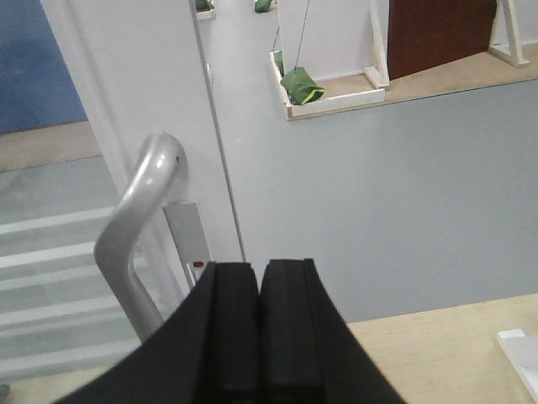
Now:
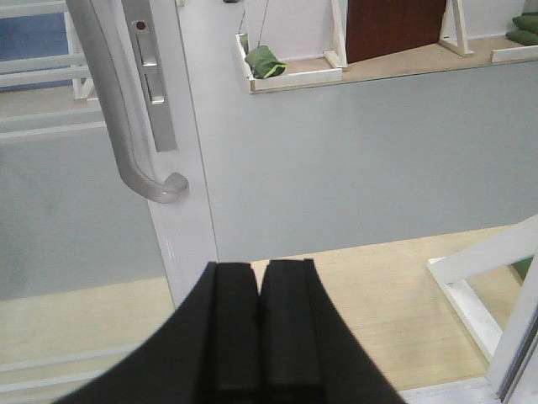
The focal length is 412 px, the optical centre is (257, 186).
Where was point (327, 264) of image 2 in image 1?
[381, 336]
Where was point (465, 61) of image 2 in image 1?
[519, 72]
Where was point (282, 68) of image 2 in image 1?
[321, 92]
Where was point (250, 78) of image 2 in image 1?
[287, 105]
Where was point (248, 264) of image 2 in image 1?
on the gripper
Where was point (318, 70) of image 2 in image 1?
[358, 91]
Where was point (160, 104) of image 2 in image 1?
hidden
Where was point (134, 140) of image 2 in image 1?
hidden
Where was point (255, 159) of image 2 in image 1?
[294, 198]
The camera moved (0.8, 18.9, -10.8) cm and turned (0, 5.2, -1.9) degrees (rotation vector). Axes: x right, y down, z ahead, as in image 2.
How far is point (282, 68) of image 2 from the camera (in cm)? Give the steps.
Same point in image 1: (321, 92)
Lens distortion: small
Corrected for the turn = (321, 92) rotated by (0, -5.2, 1.9) degrees = (286, 94)
Parallax in y = 94 − 68 = 26 px
Pixels from centre = 94 − 186 = -92 px
Depth = (focal length × move down − pixels from centre × move ahead) / parallax = (412 × 18.9 − (-92) × (-10.8)) / 26 = (7786.8 − 993.6) / 26 = 6793.2 / 26 = 261.3 cm
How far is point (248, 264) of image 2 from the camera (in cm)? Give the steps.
Same point in image 1: it moves with the camera, so can't triangulate
Depth by eye ≈ 11.4 cm
